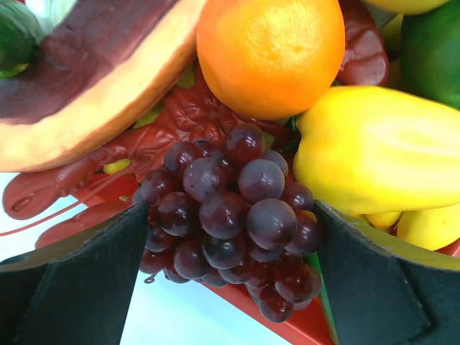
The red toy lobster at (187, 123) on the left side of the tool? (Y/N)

Y

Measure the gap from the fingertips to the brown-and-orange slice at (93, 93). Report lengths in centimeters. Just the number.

10.8

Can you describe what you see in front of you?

I see a colourful pile of food-like items, including a bunch of dark grapes, an orange and a large yellow item that looks like a pepper. There is also a reddish-brown object with claw-like parts and a curved brown-and-orange piece. My two dark gripper fingers are at the bottom, on either side of the grapes.

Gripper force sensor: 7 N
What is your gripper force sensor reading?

7 N

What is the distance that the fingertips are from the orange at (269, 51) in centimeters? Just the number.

7.7

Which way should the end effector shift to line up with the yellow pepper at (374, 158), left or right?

right

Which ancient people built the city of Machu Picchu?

The Inca built Machu Picchu.

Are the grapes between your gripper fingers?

Yes, they are.

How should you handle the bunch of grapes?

Gently, with a light grip.

